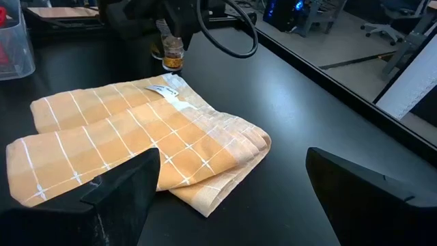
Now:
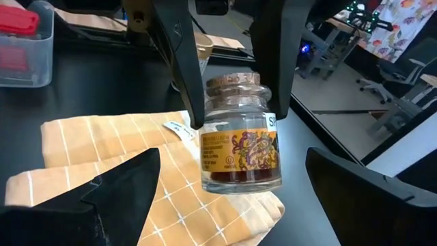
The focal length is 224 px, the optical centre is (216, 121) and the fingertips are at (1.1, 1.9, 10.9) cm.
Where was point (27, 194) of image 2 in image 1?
[24, 155]
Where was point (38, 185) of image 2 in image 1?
[33, 148]
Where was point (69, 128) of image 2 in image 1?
[56, 103]
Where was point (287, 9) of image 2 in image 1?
out of view
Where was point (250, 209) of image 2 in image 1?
[233, 140]
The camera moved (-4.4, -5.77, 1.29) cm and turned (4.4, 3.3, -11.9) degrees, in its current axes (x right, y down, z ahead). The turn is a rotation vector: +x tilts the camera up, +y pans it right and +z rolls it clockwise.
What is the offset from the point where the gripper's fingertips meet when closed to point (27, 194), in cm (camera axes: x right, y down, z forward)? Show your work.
In image 1: (24, 155)
Lens distortion: small
Corrected for the turn = (24, 155) rotated by (-4.4, -3.3, 11.9) degrees = (-6, 130)
Disparity in y = 130 − 194 = -64 px
Pixels from centre = 130 − 121 = 9 px
Depth = (focal length × move down − pixels from centre × move ahead) / disparity = (224 × (-5.77) − 9 × 1.29) / (-64) = (-1292.48 − 11.61) / (-64) = -1304.09 / (-64) = 20.4 cm
Right of the camera ≈ -17.4 cm
Down from the camera ≈ 6.7 cm
Offset = (right, down, depth) − fingertips = (-17.4, 6.7, 20.4) − (1.1, 1.9, 10.9) = (-18.5, 4.8, 9.5) cm
If I closed now, would that point be between the fingertips? no
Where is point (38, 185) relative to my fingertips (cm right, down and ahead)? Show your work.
In image 1: (33, 148)
Lens distortion: small
Corrected for the turn = (33, 148) rotated by (-4.4, -3.3, 11.9) degrees = (6, 125)
Disparity in y = 125 − 185 = -60 px
Pixels from centre = 125 − 121 = 4 px
Depth = (focal length × move down − pixels from centre × move ahead) / disparity = (224 × (-5.77) − 4 × 1.29) / (-60) = (-1292.48 − 5.16) / (-60) = -1297.64 / (-60) = 21.6 cm
Right of the camera ≈ -17.4 cm
Down from the camera ≈ 6.3 cm
Offset = (right, down, depth) − fingertips = (-17.4, 6.3, 21.6) − (1.1, 1.9, 10.9) = (-18.5, 4.4, 10.7) cm
If I closed now, would that point be between the fingertips? no
